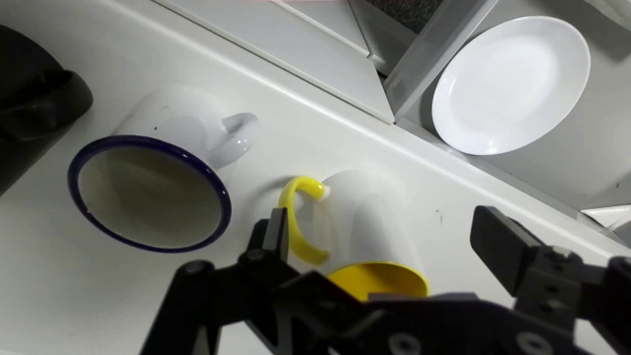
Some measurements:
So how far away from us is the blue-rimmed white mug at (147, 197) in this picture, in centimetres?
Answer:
About 25.2 cm
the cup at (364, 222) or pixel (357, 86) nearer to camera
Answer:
The cup at (364, 222)
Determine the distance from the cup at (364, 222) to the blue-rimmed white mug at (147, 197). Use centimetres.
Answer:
About 16.2 cm
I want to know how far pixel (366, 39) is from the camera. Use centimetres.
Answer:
About 52.8 cm
